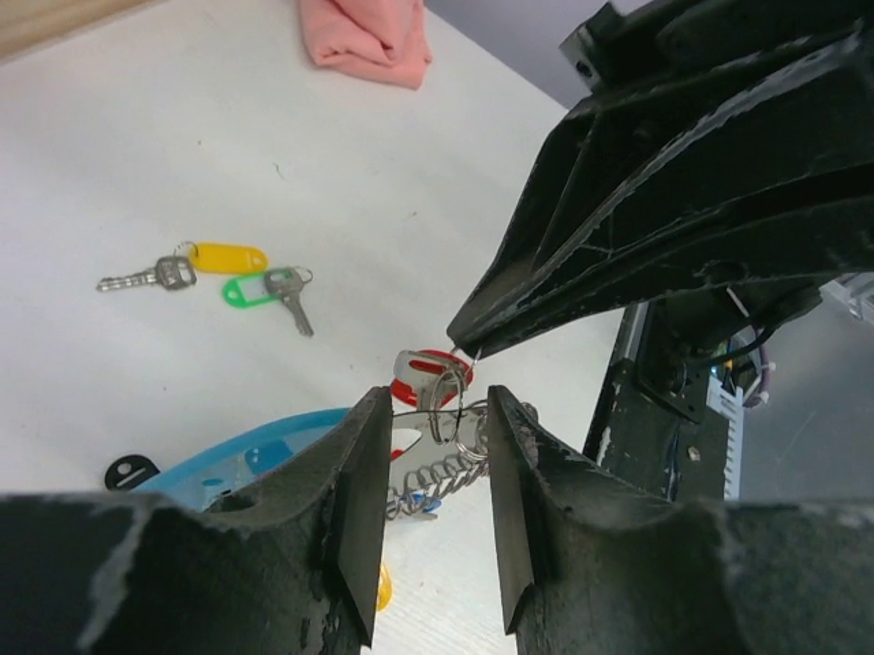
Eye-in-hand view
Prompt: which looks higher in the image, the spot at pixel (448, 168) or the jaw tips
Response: The spot at pixel (448, 168).

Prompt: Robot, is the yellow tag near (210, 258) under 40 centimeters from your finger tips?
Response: Yes.

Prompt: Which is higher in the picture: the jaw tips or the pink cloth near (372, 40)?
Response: The pink cloth near (372, 40).

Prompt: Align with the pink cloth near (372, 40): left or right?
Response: left

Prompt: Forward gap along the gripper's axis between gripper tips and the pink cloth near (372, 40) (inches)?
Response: 17.1

